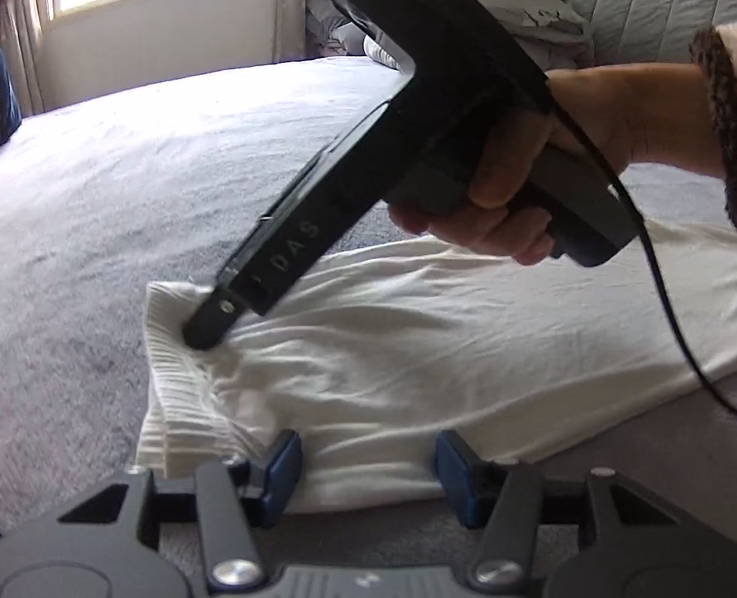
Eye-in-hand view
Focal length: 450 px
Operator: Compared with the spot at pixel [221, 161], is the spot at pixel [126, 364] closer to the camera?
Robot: Yes.
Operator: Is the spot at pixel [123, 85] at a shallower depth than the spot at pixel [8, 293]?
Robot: No.
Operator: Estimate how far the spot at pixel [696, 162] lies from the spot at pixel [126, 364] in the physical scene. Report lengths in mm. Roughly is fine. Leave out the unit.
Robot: 296
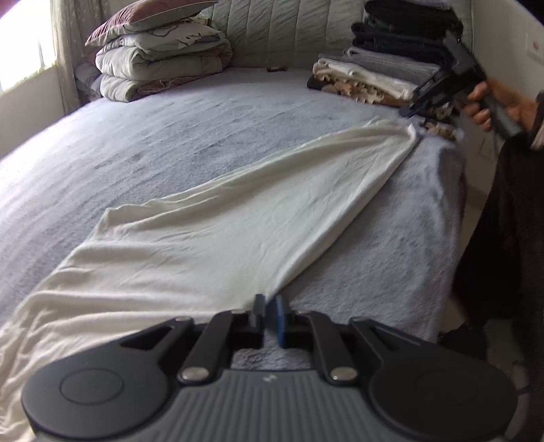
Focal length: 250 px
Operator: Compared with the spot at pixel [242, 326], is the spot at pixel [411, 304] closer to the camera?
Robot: No.
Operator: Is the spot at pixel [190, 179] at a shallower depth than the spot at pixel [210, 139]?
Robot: Yes.
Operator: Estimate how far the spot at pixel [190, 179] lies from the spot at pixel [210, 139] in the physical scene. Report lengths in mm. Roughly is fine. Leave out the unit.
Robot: 128
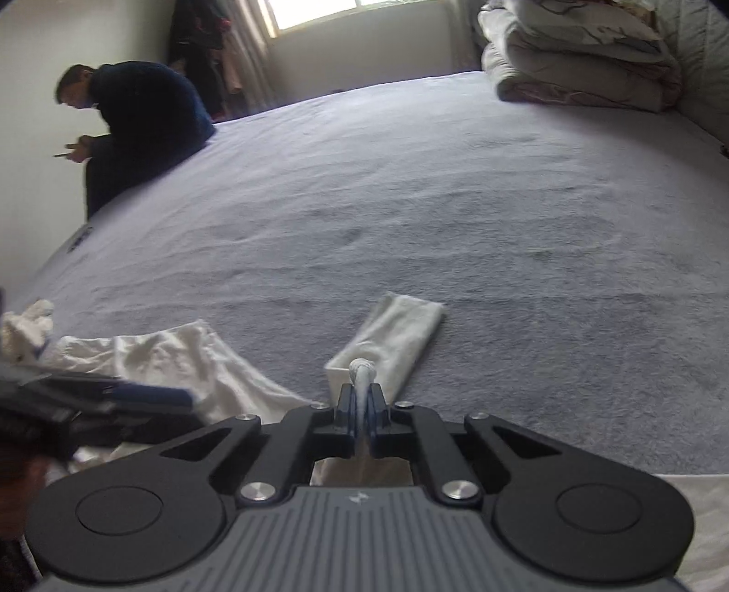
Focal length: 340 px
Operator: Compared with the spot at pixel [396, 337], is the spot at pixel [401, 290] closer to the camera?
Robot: No.
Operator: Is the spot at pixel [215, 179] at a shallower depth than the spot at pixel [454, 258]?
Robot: No.
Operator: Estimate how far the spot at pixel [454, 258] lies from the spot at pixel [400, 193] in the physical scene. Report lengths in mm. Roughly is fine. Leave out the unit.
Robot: 155
